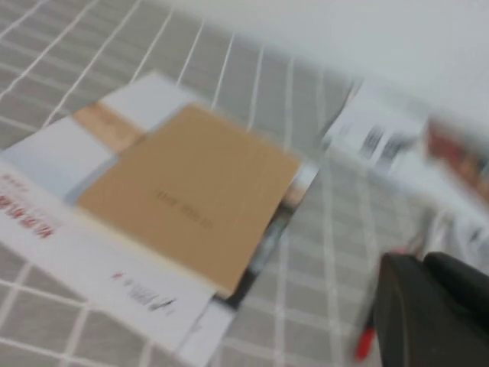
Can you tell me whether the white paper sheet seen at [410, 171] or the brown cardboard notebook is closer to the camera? The brown cardboard notebook
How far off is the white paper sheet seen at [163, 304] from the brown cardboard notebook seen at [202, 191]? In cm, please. 11.5 centimetres
